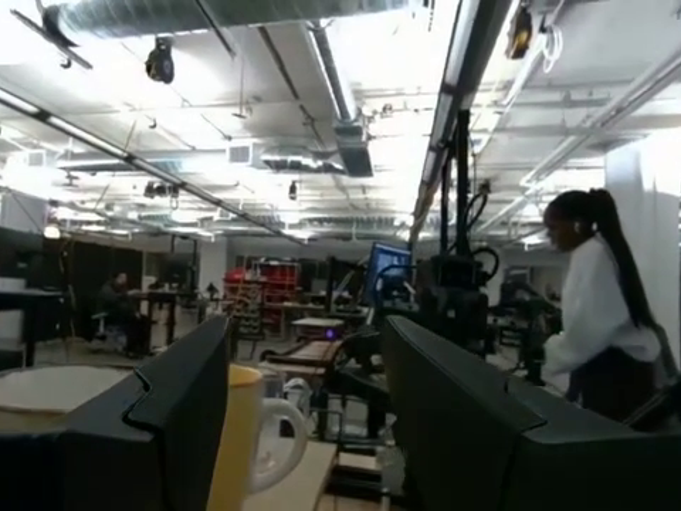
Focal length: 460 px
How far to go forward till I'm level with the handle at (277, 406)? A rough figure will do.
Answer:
17 centimeters forward.
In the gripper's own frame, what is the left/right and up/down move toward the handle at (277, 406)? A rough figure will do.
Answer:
1 centimeter to the left and 15 centimeters down in the gripper frame.
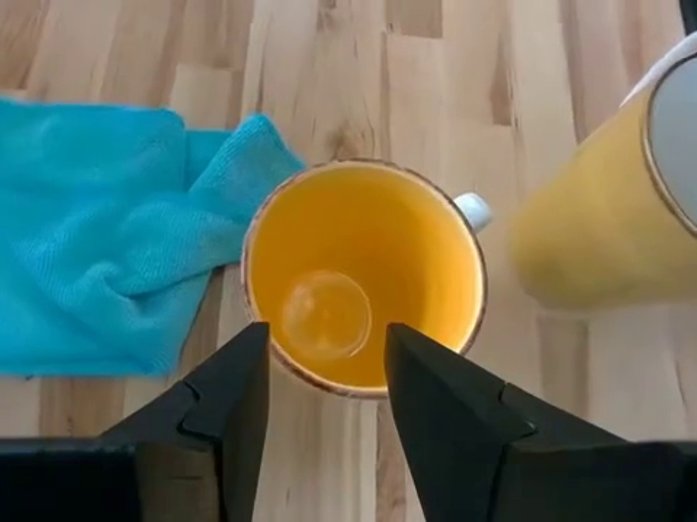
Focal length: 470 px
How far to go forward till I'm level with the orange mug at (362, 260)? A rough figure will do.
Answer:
10 centimeters forward.
